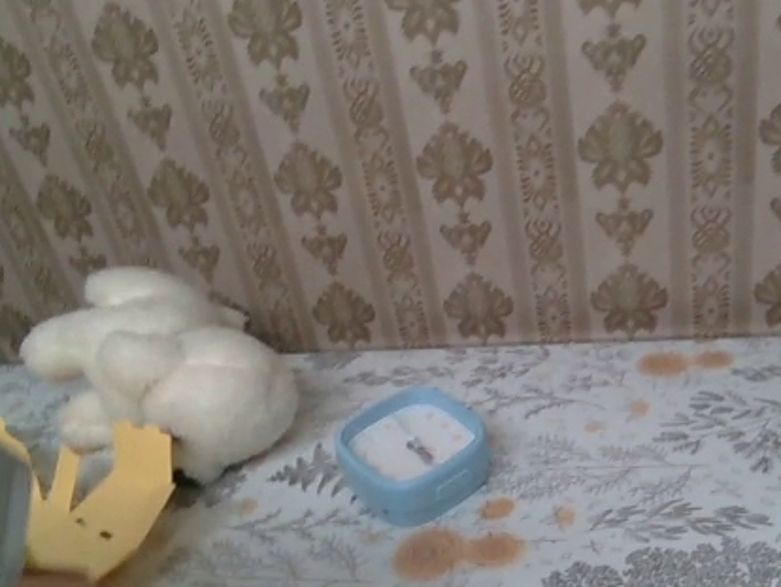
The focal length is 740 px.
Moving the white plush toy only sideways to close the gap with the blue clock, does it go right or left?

right

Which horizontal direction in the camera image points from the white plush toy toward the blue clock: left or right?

right

